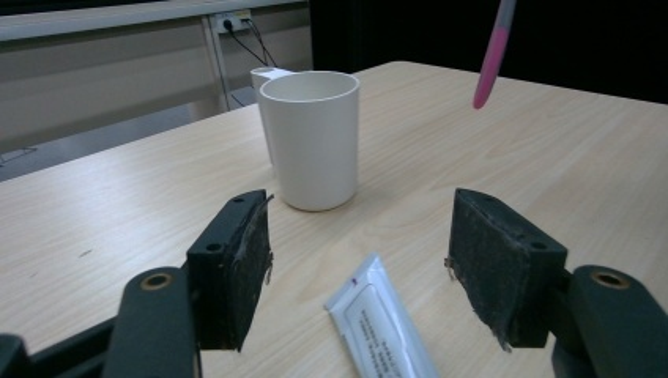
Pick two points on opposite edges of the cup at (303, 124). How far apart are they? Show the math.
Real size ≈ 11.5 cm
Edge pixels: (301, 210), (305, 71)
Apparent size = sqrt((305 - 301)^2 + (210 - 71)^2) = 139 px
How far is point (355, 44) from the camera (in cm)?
117.8
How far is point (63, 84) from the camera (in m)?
1.049
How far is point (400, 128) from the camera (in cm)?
41.3
